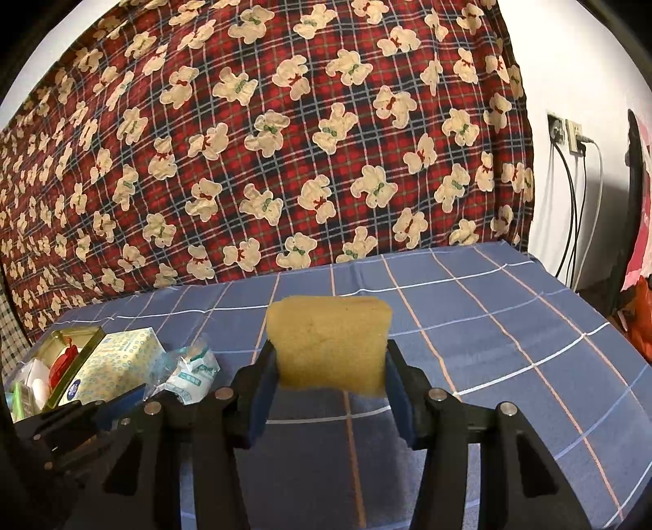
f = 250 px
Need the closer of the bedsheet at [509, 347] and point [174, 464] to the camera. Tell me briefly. Looks like point [174, 464].
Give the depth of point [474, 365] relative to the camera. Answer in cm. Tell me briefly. 18.9 centimeters, roughly.
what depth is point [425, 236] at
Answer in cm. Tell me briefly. 42.4 centimeters, roughly.
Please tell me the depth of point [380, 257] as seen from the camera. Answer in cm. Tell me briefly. Depth: 42.1 centimeters.
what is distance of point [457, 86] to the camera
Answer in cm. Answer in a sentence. I'd estimate 29.6 centimeters.
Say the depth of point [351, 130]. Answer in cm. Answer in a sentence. The depth is 33.8 centimeters.
